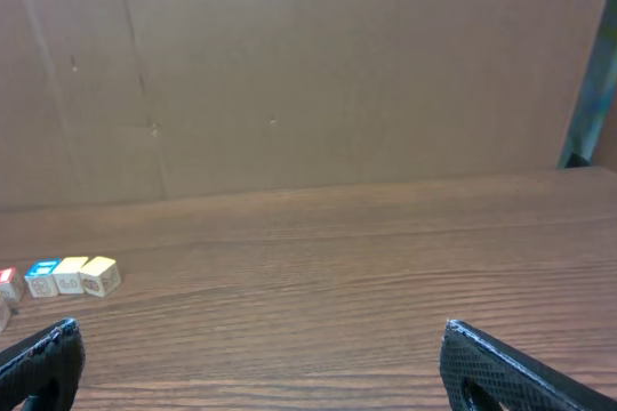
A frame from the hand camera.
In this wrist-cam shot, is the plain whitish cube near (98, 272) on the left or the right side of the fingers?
Left
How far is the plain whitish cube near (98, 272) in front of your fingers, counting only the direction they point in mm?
265 mm
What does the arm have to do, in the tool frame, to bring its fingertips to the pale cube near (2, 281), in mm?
Left: 283 mm, then down: 174 mm, then forward: 257 mm
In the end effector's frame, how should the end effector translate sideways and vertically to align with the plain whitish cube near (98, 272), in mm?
Left: 179 mm, then down: 166 mm
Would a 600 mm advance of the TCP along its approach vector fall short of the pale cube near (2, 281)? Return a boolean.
False
